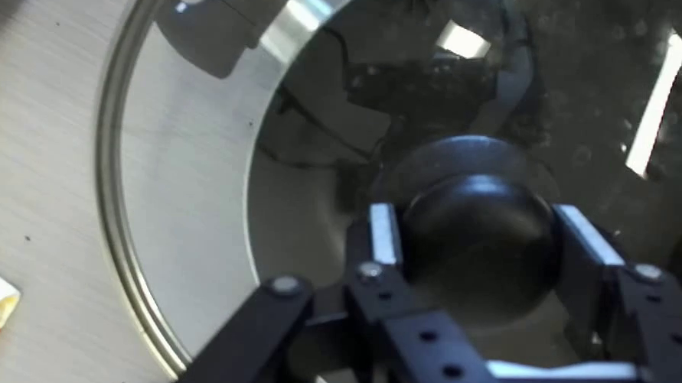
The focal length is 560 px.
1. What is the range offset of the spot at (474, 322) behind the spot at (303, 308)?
1.6 inches
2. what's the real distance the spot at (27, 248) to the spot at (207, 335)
5.5 inches
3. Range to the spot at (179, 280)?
15.8 inches
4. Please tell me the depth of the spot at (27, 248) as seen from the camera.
16.1 inches
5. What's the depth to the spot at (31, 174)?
15.4 inches
